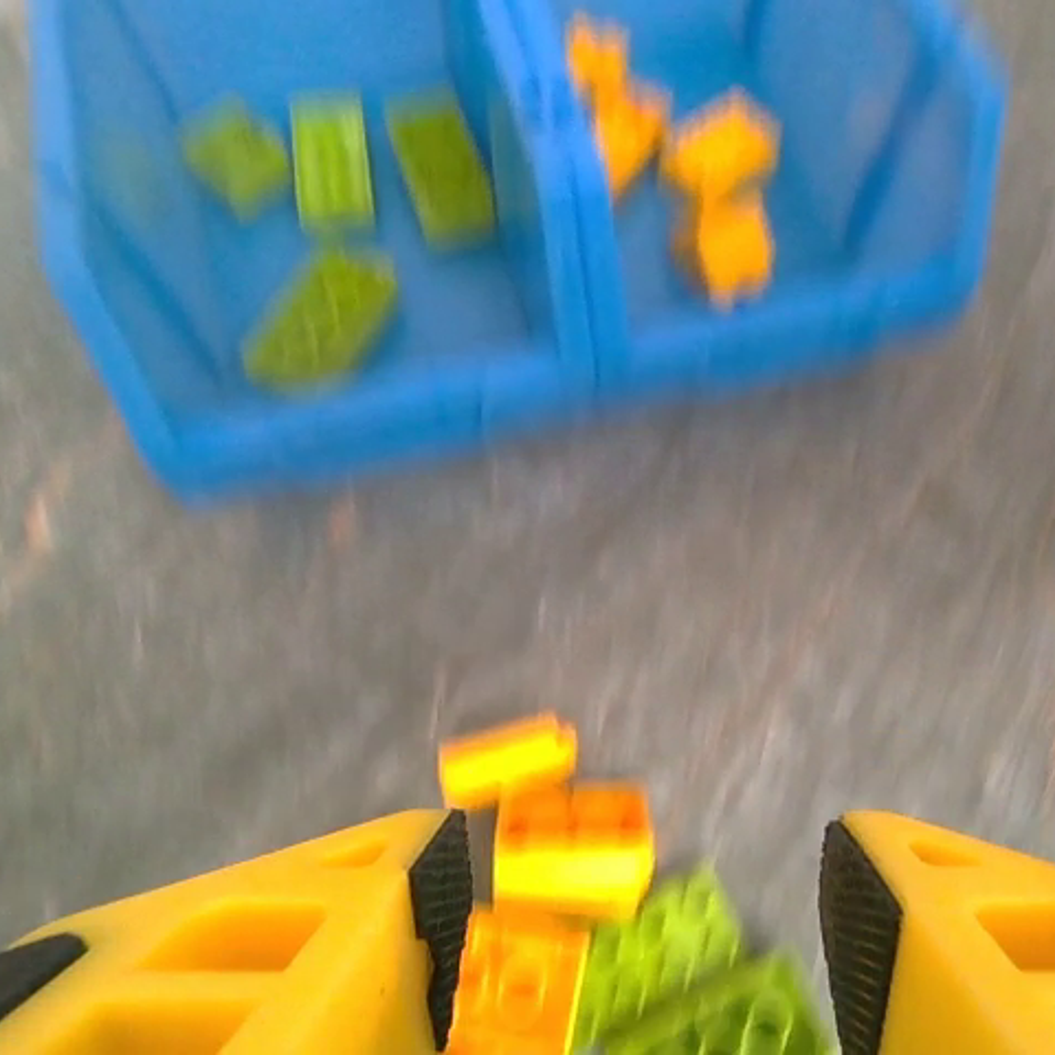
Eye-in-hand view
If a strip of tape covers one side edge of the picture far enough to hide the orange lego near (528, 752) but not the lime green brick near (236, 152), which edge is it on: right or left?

right

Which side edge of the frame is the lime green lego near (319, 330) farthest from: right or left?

right

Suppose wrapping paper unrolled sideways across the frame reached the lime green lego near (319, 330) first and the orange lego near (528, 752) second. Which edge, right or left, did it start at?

left

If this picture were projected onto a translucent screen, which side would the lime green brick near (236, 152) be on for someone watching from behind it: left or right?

right

